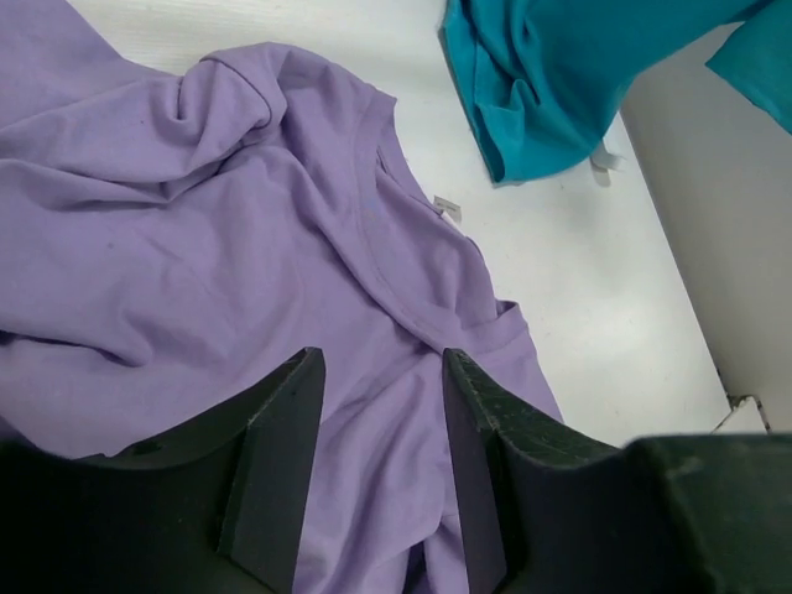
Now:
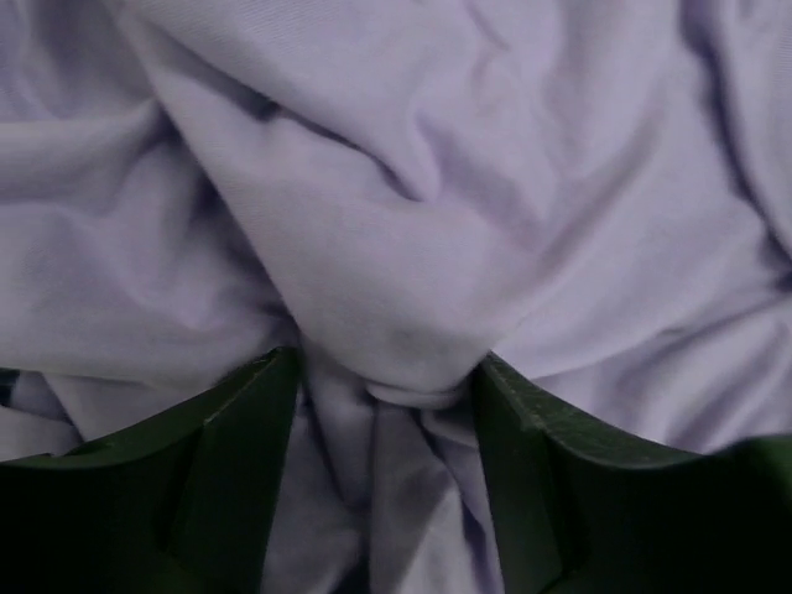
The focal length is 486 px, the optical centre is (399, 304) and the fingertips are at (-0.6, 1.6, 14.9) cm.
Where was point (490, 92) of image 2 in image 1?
[175, 287]
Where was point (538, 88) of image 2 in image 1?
[209, 278]
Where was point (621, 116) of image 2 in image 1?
[269, 282]
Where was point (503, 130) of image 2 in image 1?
[187, 308]
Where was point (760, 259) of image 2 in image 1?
[398, 339]
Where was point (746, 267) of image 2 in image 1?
[393, 347]
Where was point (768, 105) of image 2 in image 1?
[365, 253]
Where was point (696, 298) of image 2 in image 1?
[356, 378]
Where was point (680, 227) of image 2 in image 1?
[337, 334]
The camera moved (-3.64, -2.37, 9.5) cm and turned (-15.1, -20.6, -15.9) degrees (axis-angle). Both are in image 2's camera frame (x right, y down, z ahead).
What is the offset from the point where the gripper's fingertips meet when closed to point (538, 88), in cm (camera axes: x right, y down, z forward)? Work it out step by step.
In image 1: (209, 278)
Lens distortion: small
With the camera's turn undone = (209, 278) rotated by (15.1, 20.6, 15.9) degrees = (418, 123)
Shift in x = 418 - 538 = -120 px
Pixels from centre = 418 - 399 = 19 px
Depth = (focal length · move right - pixels from centre · move ahead) / shift = (486 · (-3.64) - 19 · 9.5) / (-120) = (-1769.04 - 180.5) / (-120) = -1949.54 / (-120) = 16.2 cm
Right of the camera = (x - centre x) · depth / focal length = (538 - 399) · 16.2 / 486 = 4.6 cm
Down from the camera = (y - centre y) · depth / focal length = (88 - 304) · 16.2 / 486 = -7.2 cm
From the fingertips = (right, down, depth) - fingertips = (4.6, -7.2, 16.2) - (-0.6, 1.6, 14.9) = (5.2, -8.8, 1.3) cm
Between the fingers? no
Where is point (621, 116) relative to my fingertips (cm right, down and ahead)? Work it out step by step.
In image 1: (269, 282)
Lens distortion: small
With the camera's turn undone = (269, 282) rotated by (15.1, 20.6, 15.9) degrees = (473, 140)
Shift in x = 473 - 621 = -148 px
Pixels from centre = 473 - 399 = 74 px
Depth = (focal length · move right - pixels from centre · move ahead) / shift = (486 · (-3.64) - 74 · 9.5) / (-148) = (-1769.04 - 703) / (-148) = -2472.04 / (-148) = 16.7 cm
Right of the camera = (x - centre x) · depth / focal length = (621 - 399) · 16.7 / 486 = 7.6 cm
Down from the camera = (y - centre y) · depth / focal length = (116 - 304) · 16.7 / 486 = -6.5 cm
From the fingertips = (right, down, depth) - fingertips = (7.6, -6.5, 16.7) - (-0.6, 1.6, 14.9) = (8.2, -8.1, 1.8) cm
Between the fingers? no
